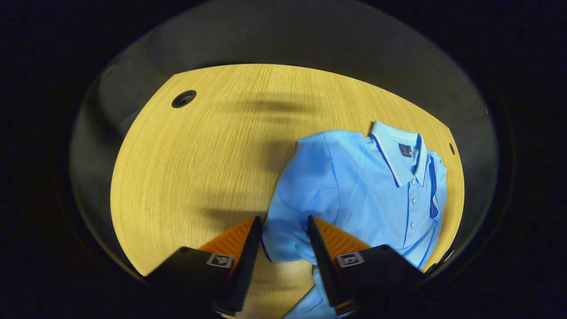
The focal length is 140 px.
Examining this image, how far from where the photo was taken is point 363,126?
7.90 inches

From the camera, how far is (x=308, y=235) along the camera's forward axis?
127 mm

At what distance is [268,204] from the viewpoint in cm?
15.1

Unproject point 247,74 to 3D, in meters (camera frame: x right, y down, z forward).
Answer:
(-0.072, -0.201, 0.230)

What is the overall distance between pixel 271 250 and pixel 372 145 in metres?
0.206

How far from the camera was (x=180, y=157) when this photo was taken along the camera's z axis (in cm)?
16.2

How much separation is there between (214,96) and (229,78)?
0.213 feet

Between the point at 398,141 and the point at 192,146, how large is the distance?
0.338 m

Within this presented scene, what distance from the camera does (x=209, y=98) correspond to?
7.93 inches

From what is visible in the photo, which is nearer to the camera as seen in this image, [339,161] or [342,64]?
[339,161]

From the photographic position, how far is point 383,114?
0.713 ft

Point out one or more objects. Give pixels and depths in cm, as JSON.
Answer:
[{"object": "shirt", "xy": [367, 190], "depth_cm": 15.6}]

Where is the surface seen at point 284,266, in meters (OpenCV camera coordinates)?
(0.001, 0.141, 0.124)

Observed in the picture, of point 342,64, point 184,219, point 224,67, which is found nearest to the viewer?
point 184,219

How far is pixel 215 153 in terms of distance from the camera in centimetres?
16.7

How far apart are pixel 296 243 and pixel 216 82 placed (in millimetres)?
326

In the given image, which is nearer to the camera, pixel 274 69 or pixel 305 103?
pixel 305 103

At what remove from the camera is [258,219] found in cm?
13.4
